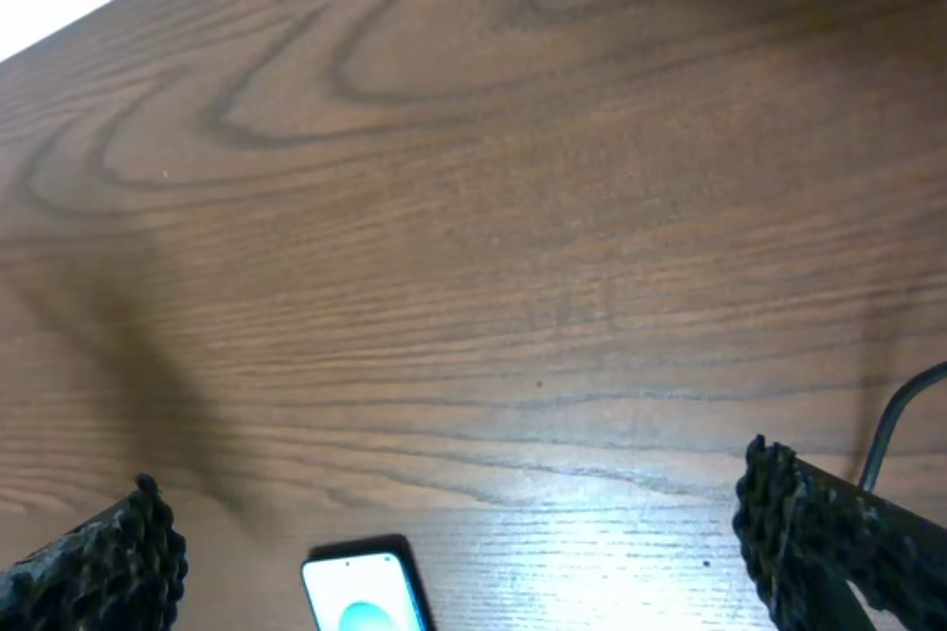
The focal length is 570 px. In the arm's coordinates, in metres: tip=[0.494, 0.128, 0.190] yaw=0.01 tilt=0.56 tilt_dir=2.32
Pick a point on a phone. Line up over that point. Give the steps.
Phone: at (360, 584)
Going straight down, the gripper lands at: (599, 377)
Offset right in the picture ≈ -0.133 m
Offset up in the picture ≈ -0.129 m
Picture right, in the arm's axes = (cos(yaw), sin(yaw)) = (cos(0.01), sin(0.01)) = (1.000, 0.010)
Picture up, in the arm's axes = (-sin(yaw), cos(yaw)) = (-0.010, 1.000)
Move = offset right · picture right + offset up · picture up = -0.133 · (1.000, 0.010) + (-0.129) · (-0.010, 1.000) = (-0.132, -0.130) m
New position = tip + move = (0.494, 0.128) + (-0.132, -0.130) = (0.362, -0.002) m
Length of the move = √((-0.132)² + (-0.130)²) = 0.185 m
Already lined up (within 0.02 m)? 0.185 ≥ 0.02, so no
